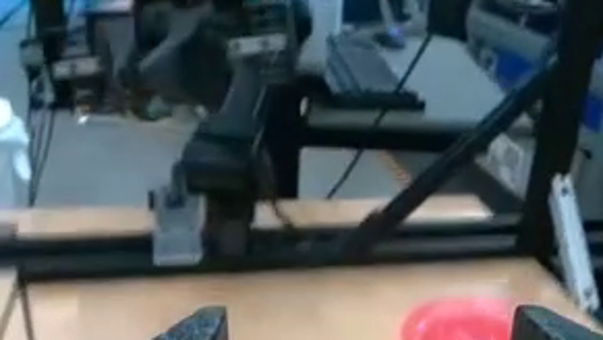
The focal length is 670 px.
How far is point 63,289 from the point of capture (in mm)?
685

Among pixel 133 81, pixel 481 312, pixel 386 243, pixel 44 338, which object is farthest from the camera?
pixel 386 243

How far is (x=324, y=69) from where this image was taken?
1.079m

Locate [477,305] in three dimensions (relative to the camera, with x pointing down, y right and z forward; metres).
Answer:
(0.142, 0.183, 0.686)

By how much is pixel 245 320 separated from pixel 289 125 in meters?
0.453

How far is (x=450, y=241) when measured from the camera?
79.6cm

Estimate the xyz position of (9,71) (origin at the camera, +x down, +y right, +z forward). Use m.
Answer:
(-0.582, -1.749, 4.099)

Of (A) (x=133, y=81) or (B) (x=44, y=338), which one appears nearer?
(A) (x=133, y=81)

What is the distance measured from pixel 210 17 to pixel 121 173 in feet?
8.243

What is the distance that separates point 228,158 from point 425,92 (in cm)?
57.5

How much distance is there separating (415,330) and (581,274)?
0.727 feet

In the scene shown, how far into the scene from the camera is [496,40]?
3.267 meters

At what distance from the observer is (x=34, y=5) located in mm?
1021

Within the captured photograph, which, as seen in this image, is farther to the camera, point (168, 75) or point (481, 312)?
point (481, 312)

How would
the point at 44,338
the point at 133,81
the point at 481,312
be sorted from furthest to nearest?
the point at 481,312
the point at 44,338
the point at 133,81

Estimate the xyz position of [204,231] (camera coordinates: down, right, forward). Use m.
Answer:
(0.069, -0.109, 0.749)

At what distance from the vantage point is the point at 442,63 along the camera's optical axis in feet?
4.501

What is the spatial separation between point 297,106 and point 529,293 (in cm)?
47.3

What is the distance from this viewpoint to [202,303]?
674mm

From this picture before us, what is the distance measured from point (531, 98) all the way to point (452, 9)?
315.0 cm

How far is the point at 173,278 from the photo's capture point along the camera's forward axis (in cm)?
71.7

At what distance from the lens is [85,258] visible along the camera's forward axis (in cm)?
71.6

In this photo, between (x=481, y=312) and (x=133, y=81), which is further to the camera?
(x=481, y=312)
